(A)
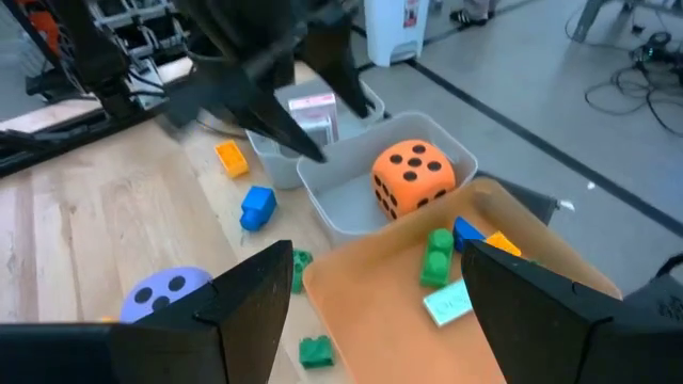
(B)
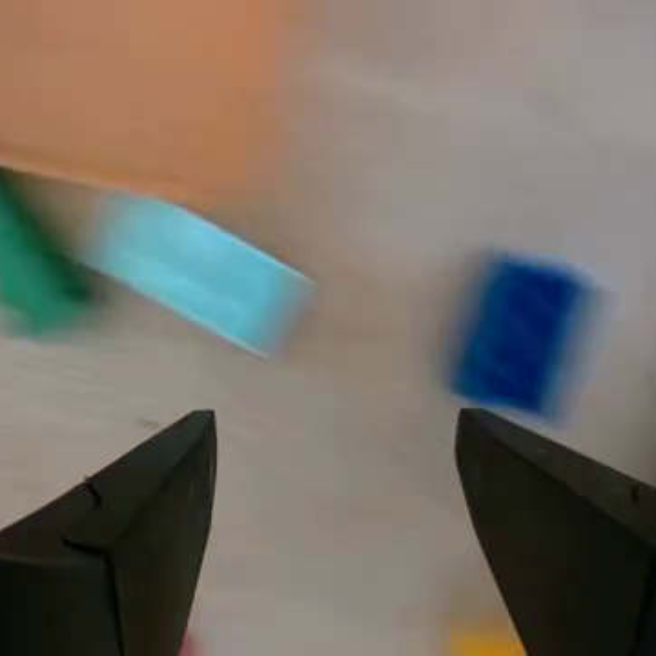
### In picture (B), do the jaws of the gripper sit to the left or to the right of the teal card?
right

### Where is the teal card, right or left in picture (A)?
right

